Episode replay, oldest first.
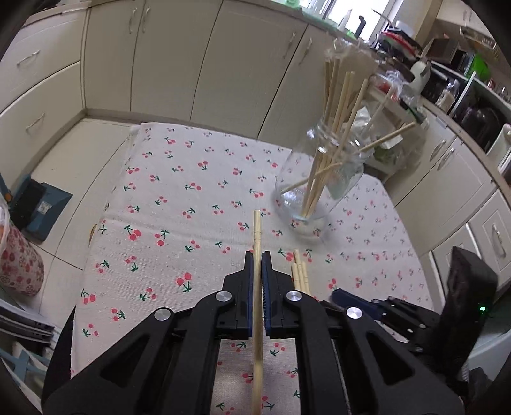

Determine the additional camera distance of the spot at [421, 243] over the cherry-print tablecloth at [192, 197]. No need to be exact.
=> The spot at [421, 243] is farther by 458 mm.
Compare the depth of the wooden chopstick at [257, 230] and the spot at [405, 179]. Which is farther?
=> The spot at [405, 179] is more distant.
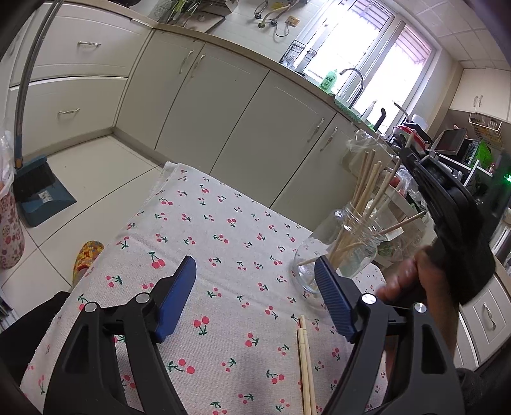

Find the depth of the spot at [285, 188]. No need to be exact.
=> About 1011 mm from the camera.
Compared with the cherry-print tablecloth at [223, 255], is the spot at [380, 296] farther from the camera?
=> No
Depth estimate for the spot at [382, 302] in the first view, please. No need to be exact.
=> Its depth is about 155 mm.
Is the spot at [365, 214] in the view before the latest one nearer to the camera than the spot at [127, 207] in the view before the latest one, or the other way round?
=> It's the spot at [127, 207] in the view before the latest one.
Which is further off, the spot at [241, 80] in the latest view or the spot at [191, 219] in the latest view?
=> Looks like the spot at [241, 80] in the latest view.
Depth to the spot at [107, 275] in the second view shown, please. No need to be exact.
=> I'd estimate 115 mm.
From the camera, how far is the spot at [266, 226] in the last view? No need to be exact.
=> That's 310 mm.
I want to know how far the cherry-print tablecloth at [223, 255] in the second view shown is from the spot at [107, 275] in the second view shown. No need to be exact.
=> ~126 mm
